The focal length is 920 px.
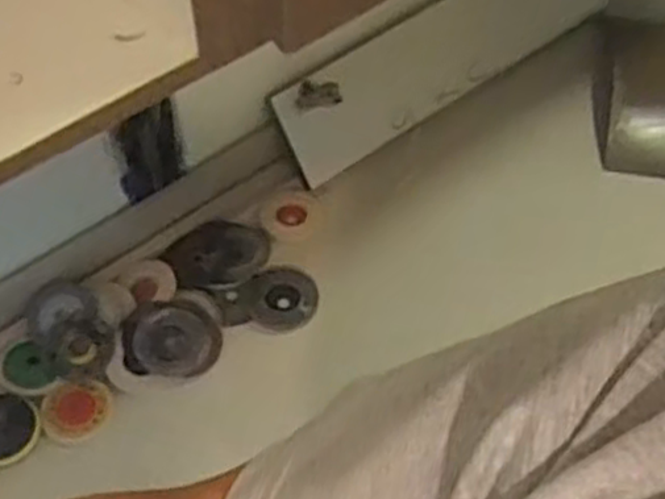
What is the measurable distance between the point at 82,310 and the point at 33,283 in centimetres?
9.3

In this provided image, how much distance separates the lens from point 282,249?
136.8 centimetres

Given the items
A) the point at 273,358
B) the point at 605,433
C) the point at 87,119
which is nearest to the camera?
the point at 605,433

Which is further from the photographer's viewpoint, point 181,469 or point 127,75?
point 181,469

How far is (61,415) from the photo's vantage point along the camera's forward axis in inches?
45.67

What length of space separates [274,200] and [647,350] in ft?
3.909

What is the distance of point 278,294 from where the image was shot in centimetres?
131.8

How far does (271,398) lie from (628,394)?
3.357ft

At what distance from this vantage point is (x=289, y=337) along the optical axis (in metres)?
1.280

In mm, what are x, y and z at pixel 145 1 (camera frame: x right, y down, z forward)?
(-134, -176, 661)

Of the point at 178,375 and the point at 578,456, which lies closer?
the point at 578,456

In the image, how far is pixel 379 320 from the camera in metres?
1.335

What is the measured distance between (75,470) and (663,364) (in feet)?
3.416

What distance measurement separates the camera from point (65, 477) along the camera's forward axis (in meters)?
1.154

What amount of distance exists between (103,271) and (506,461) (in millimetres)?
1112

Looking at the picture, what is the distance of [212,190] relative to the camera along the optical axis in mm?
1382

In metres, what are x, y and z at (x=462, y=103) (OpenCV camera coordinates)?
(0.216, -0.243, 1.578)

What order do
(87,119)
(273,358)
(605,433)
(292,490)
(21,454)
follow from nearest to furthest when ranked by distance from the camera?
(605,433) → (292,490) → (87,119) → (21,454) → (273,358)

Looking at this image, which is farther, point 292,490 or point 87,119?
point 87,119

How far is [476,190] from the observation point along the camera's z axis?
59.61 inches

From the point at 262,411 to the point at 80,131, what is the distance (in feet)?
2.175

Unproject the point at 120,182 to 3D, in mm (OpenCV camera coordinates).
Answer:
(-298, -93, 1278)

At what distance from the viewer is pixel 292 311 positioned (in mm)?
1297
